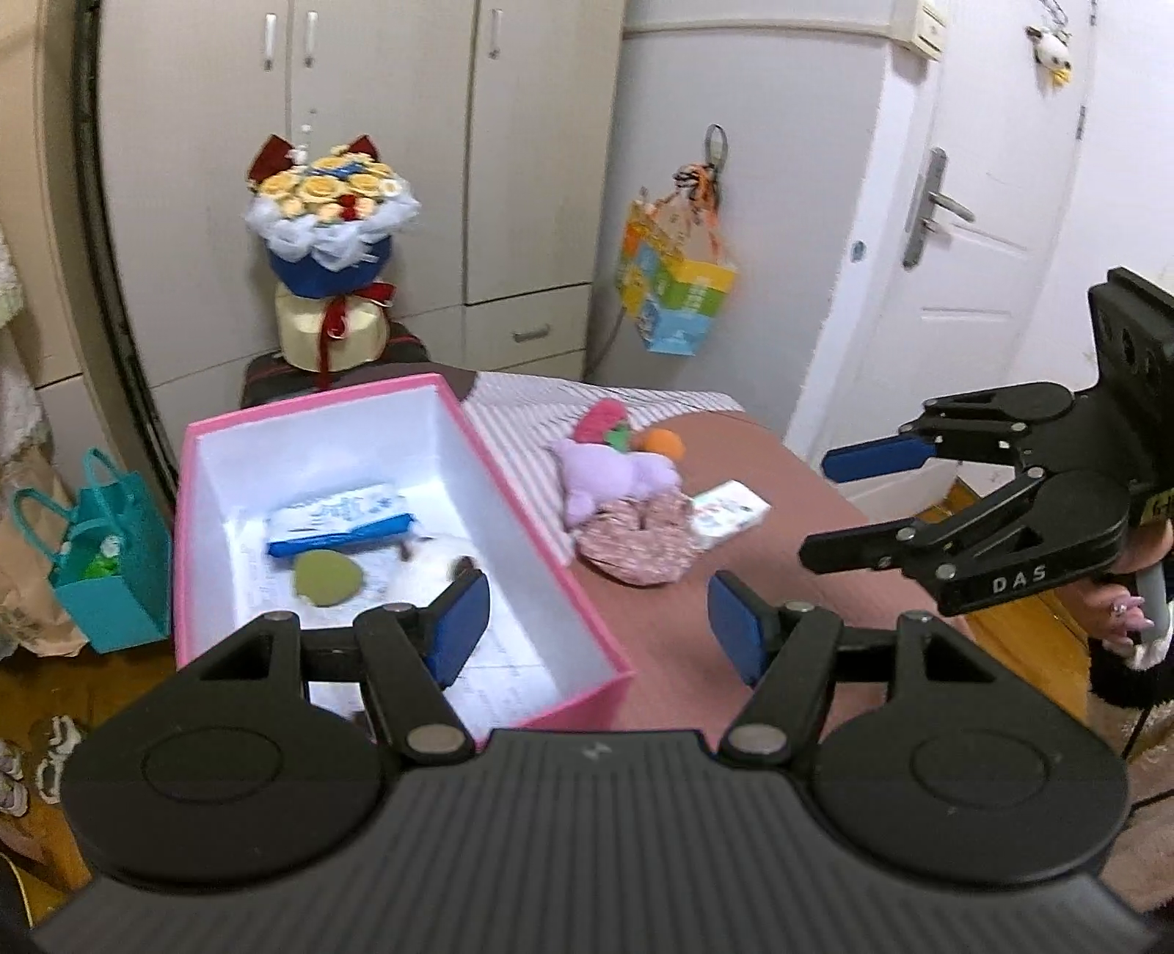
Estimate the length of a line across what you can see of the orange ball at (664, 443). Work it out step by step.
Real size ~ 4.6 cm
Opposite edges: (640, 435), (685, 451)
Apparent size = sqrt((685 - 640)**2 + (451 - 435)**2) = 48 px
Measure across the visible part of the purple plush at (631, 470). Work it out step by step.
Real size ~ 10.3 cm
Opposite edges: (561, 485), (673, 462)
Apparent size = sqrt((673 - 561)**2 + (485 - 462)**2) = 114 px
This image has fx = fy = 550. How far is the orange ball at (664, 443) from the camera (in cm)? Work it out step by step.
Depth = focal length * real size / apparent size = 550 * 4.6 / 48 = 52.7 cm
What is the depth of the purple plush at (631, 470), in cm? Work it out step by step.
Depth = focal length * real size / apparent size = 550 * 10.3 / 114 = 49.7 cm
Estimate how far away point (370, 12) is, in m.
0.67
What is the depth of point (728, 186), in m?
0.90
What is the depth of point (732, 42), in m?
0.77
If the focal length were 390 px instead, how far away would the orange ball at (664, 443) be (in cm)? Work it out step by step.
Depth = focal length * real size / apparent size = 390 * 4.6 / 48 = 37.4 cm
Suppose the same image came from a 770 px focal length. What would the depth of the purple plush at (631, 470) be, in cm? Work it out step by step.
Depth = focal length * real size / apparent size = 770 * 10.3 / 114 = 69.6 cm
